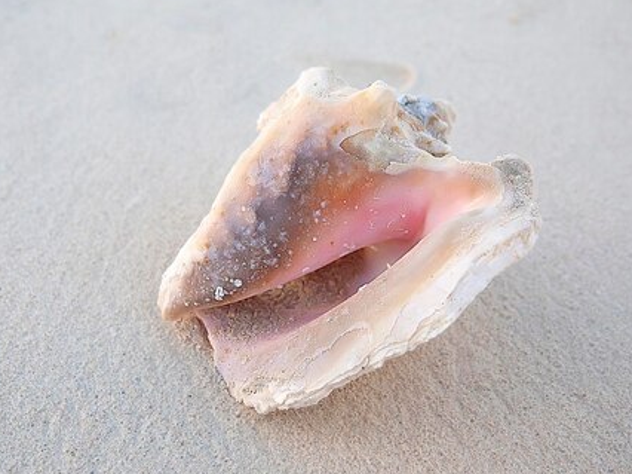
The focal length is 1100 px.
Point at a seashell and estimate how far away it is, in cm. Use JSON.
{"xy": [343, 241], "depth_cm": 51.8}
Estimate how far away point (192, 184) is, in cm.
66.1
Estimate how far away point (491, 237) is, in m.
0.47
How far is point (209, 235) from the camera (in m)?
0.52
